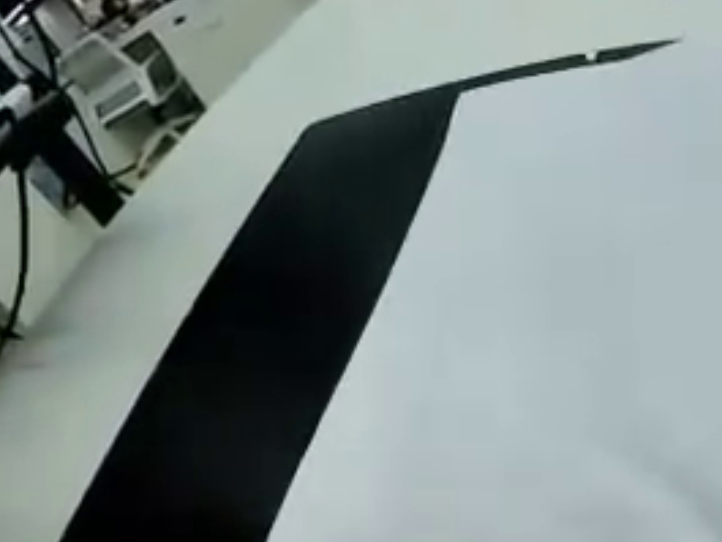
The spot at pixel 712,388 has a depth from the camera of 12 cm.
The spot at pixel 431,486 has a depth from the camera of 14 cm.
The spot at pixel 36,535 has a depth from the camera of 19 cm.
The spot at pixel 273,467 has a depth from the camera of 17 cm.
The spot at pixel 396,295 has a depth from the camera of 20 cm.
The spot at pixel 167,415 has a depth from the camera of 21 cm.
